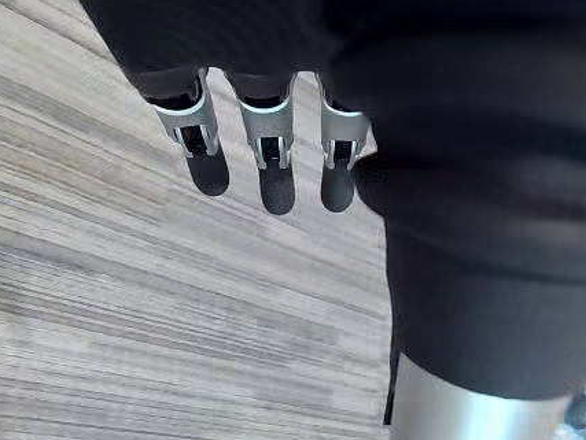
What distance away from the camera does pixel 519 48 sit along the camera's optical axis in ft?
0.151

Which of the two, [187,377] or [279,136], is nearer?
[279,136]

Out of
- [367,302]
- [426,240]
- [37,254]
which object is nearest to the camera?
[426,240]

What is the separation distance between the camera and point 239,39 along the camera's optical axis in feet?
0.255

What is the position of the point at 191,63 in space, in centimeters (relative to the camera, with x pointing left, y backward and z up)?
(2.0, -9.3, 3.2)

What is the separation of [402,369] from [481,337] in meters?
0.021

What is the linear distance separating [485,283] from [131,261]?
0.572 meters

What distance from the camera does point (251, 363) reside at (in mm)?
607

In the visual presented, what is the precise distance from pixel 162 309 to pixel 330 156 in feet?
1.566

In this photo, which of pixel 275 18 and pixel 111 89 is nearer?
pixel 275 18

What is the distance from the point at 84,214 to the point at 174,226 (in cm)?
10.7

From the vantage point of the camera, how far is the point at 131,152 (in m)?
0.617

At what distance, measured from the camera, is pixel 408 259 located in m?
0.066

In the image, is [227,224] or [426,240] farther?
[227,224]

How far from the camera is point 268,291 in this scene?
65.3 cm

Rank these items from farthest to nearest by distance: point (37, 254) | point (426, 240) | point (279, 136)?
point (37, 254) → point (279, 136) → point (426, 240)

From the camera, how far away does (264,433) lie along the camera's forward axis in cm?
58.7

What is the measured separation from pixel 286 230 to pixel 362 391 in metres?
0.308

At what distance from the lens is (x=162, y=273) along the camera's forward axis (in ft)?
1.929

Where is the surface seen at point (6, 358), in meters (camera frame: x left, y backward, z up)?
(0.305, -0.482, -0.152)

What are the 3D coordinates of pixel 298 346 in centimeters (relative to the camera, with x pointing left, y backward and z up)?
(-0.8, -65.1, -20.3)

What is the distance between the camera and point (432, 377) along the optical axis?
6.8 centimetres

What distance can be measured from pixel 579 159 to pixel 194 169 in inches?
5.67
